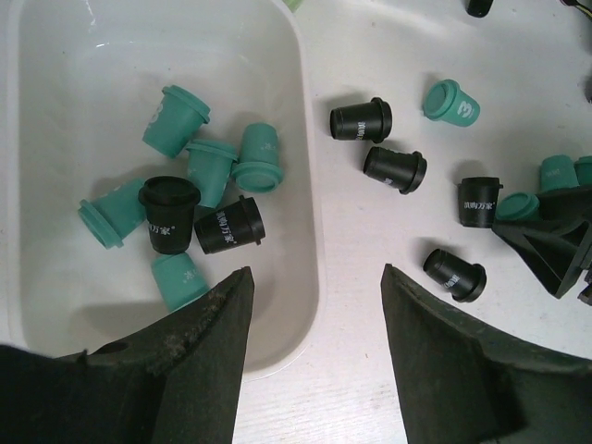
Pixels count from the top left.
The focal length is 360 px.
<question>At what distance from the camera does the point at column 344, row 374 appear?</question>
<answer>28.4 cm.</answer>
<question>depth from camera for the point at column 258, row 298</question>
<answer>26.7 cm.</answer>
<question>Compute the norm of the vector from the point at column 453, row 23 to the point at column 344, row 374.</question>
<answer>34.0 cm.</answer>
